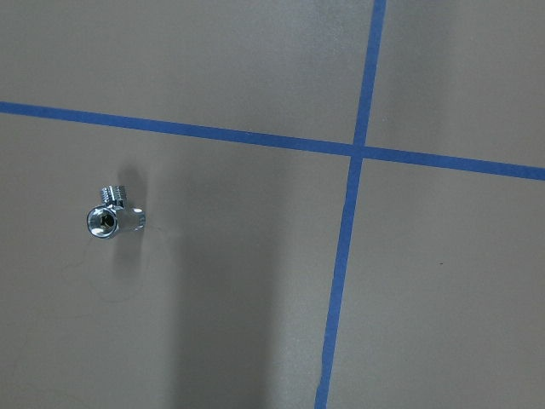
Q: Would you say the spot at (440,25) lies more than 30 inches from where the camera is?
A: Nope.
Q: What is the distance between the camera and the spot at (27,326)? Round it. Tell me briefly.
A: Looks like 14 inches.
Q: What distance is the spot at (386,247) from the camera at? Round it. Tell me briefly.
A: 13 inches from the camera.
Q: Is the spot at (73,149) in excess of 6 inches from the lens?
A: Yep.
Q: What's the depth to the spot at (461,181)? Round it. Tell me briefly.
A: Approximately 13 inches.
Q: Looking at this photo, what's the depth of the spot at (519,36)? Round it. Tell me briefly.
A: About 13 inches from the camera.
